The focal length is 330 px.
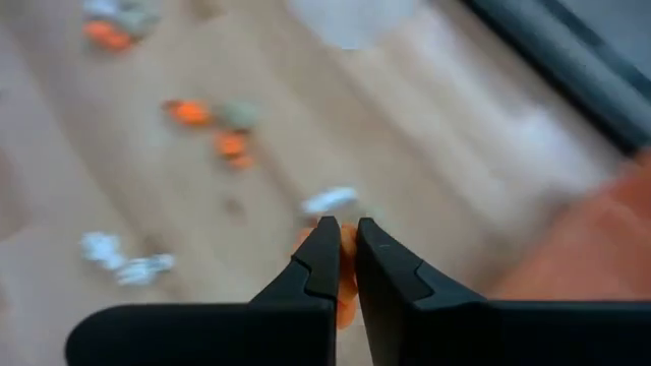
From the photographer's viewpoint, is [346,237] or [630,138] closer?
[346,237]

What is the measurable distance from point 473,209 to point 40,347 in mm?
332

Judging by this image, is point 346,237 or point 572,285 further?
point 572,285

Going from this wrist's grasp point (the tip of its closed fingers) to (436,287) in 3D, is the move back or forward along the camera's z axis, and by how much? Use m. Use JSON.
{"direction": "back", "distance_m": 0.046}

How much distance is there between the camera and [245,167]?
0.874 ft

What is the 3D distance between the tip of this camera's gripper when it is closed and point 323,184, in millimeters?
154

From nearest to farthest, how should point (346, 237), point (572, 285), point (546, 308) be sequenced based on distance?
point (546, 308), point (346, 237), point (572, 285)

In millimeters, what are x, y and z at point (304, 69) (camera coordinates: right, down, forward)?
(-16, -99, 291)

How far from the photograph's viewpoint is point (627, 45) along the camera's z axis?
29.4cm

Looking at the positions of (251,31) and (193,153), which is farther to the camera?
(251,31)

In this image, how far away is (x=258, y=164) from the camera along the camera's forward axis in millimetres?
267

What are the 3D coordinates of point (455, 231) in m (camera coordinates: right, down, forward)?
(0.102, 0.039, 0.251)

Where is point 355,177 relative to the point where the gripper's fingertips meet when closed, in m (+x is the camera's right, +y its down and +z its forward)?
(0.016, -0.021, 0.155)

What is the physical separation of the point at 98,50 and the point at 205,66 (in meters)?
0.103

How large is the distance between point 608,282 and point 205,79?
354 millimetres

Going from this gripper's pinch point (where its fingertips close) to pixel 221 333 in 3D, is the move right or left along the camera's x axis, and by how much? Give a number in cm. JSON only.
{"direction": "left", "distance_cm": 2.1}

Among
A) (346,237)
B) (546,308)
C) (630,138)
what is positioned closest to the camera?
(546,308)

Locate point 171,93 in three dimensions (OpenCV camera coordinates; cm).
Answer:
(-13.2, -7.7, 28.6)

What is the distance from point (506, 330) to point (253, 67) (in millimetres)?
293

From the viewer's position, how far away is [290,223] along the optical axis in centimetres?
25.4

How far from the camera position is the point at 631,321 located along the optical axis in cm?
3.5

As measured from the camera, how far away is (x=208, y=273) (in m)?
0.244

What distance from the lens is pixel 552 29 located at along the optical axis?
29.0cm

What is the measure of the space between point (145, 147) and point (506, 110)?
30.5cm

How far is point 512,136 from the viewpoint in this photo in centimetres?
27.3

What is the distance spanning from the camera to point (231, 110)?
0.921 ft

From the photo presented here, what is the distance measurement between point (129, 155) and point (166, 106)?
0.168 ft
